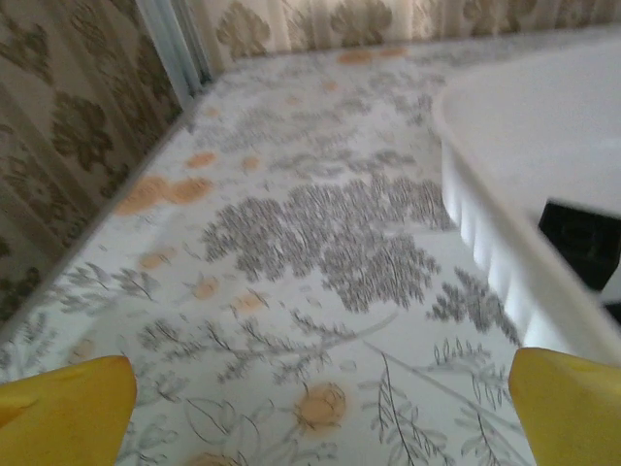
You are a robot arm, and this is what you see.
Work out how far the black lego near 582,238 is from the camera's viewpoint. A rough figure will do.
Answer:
16 cm
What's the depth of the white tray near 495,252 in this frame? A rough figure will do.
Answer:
14 cm
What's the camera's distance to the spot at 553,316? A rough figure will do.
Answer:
11 cm
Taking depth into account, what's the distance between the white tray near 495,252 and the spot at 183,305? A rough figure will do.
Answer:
16 cm
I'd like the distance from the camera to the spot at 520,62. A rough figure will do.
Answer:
20 cm
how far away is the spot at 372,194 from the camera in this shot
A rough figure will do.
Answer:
24 cm
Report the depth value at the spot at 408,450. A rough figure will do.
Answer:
14 cm
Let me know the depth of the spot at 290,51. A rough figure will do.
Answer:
45 cm
